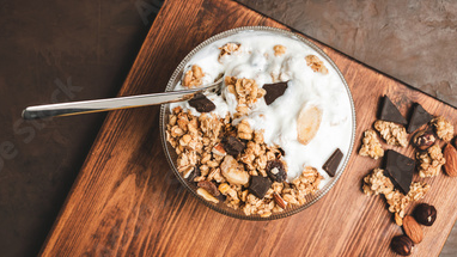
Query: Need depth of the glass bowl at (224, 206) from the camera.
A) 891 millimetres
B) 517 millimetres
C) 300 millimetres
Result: C) 300 millimetres
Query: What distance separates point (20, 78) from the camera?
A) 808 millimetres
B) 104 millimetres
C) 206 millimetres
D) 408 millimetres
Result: D) 408 millimetres
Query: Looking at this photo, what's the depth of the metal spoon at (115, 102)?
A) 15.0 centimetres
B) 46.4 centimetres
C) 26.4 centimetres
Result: C) 26.4 centimetres
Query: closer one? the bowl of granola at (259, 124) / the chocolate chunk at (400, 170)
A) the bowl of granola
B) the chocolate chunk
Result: A) the bowl of granola
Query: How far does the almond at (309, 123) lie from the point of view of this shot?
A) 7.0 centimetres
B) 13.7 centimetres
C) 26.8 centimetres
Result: C) 26.8 centimetres
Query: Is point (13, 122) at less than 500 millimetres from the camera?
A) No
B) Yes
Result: B) Yes
